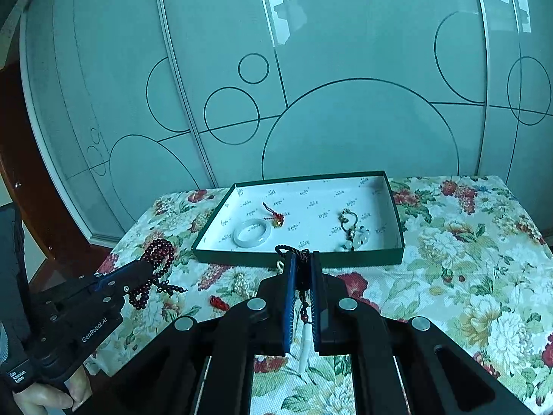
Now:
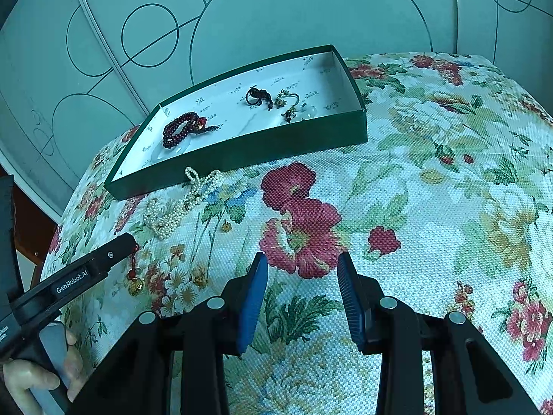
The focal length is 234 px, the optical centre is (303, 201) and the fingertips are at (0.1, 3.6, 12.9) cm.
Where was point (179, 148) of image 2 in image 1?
[261, 236]
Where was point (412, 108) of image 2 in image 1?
[433, 238]
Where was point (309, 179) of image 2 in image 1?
[363, 285]
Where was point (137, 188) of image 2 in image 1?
[222, 260]
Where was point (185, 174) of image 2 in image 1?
[276, 264]
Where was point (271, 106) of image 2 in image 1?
[336, 220]
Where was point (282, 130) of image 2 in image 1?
[351, 253]
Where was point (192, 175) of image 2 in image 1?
[281, 266]
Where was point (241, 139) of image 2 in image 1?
[321, 253]
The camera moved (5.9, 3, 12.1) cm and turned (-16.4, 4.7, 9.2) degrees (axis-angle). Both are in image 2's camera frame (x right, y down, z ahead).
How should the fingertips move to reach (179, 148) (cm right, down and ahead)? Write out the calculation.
Match in image 1: (261, 236)
Lens distortion: too large to triangulate
Depth ≈ 26.2 cm
Right of the camera ≈ -15.8 cm
Down from the camera ≈ -6.7 cm
Offset = (right, down, depth) − fingertips = (-15.8, -6.7, 26.2) − (0.1, 3.6, 12.9) = (-15.9, -10.3, 13.3) cm
Between the fingers? no
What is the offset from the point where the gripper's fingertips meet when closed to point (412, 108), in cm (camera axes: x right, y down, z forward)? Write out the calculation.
Match in image 1: (433, 238)
Lens distortion: too large to triangulate
Depth ≈ 21.7 cm
Right of the camera ≈ 11.7 cm
Down from the camera ≈ -9.9 cm
Offset = (right, down, depth) − fingertips = (11.7, -9.9, 21.7) − (0.1, 3.6, 12.9) = (11.6, -13.5, 8.8) cm
Between the fingers? no
